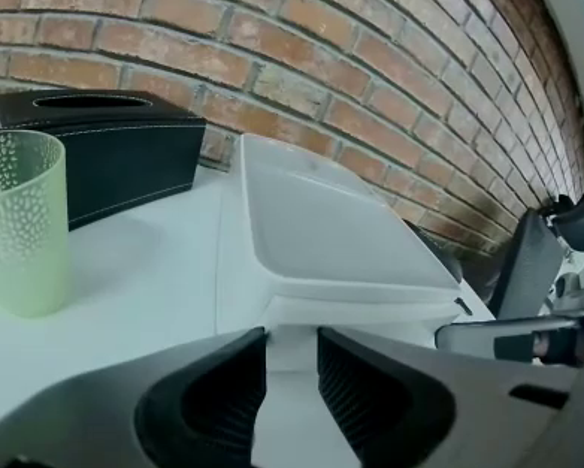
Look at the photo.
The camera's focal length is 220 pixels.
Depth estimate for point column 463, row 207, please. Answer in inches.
21.0 in
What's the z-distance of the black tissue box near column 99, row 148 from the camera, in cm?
13.3 cm
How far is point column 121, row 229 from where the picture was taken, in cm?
17.7 cm
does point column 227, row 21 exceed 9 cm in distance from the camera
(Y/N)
Y
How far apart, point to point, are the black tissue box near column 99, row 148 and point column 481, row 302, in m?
0.619 m
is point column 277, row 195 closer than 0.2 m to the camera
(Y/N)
Y
